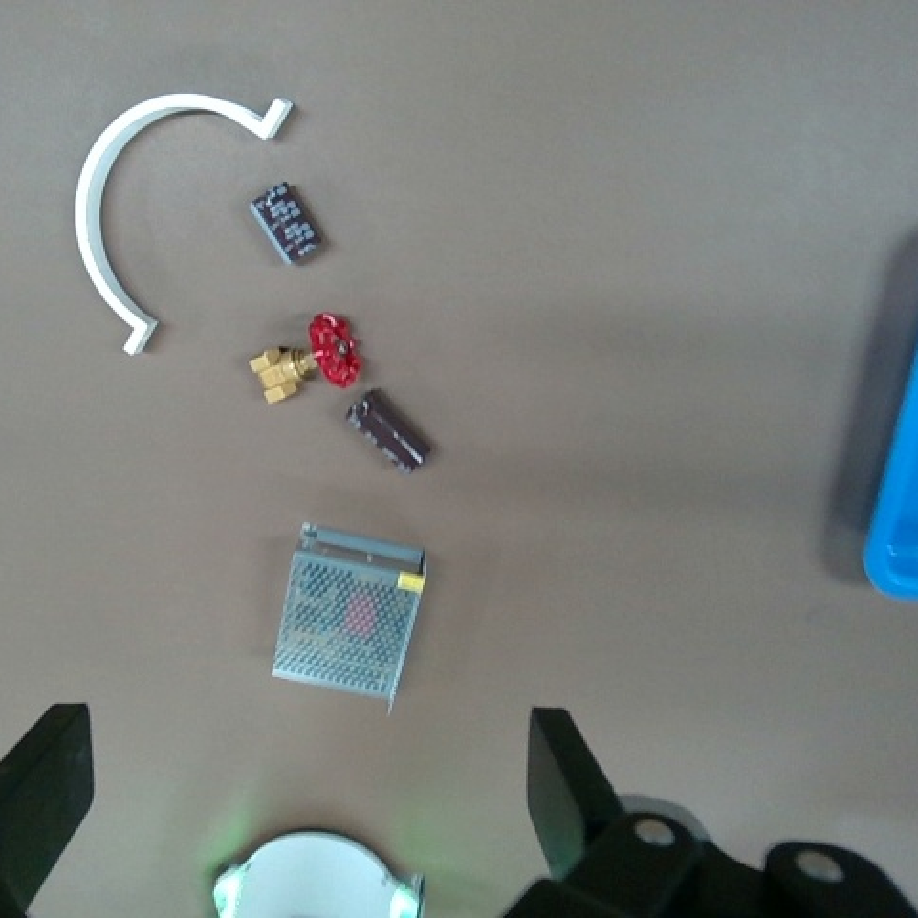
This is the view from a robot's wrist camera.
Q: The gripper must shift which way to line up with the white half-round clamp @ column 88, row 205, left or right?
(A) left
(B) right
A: (A) left
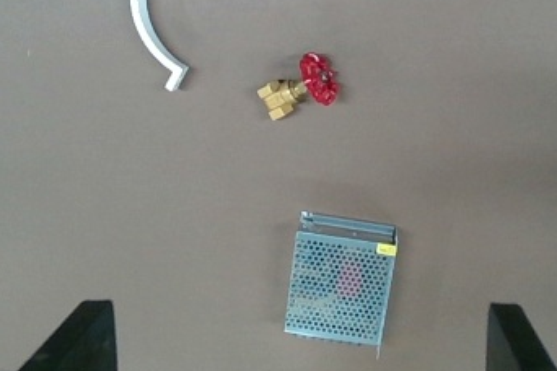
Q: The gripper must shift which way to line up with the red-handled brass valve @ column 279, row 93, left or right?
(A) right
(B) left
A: (B) left
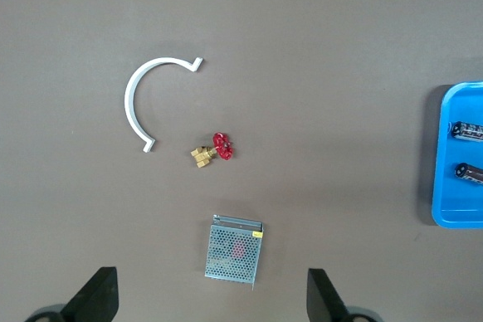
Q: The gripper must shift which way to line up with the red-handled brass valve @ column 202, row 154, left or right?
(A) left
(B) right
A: (A) left
